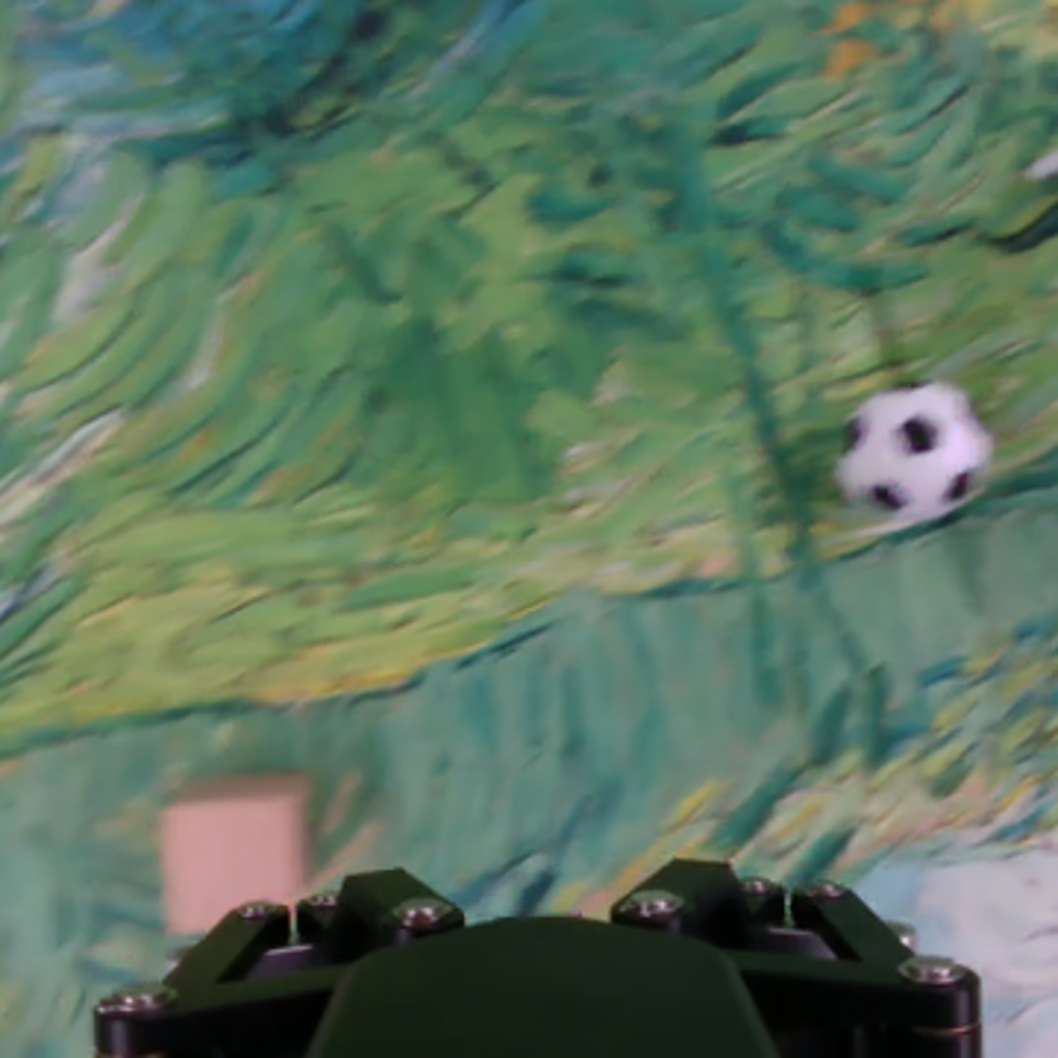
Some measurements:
Q: Tell me how wide the black-and-white mini ball is. Tell me briefly.
A: The black-and-white mini ball: about 3.7 centimeters.
Q: Depth to the black-and-white mini ball, please. Tell me briefly.
A: About 32.6 centimeters from the camera.
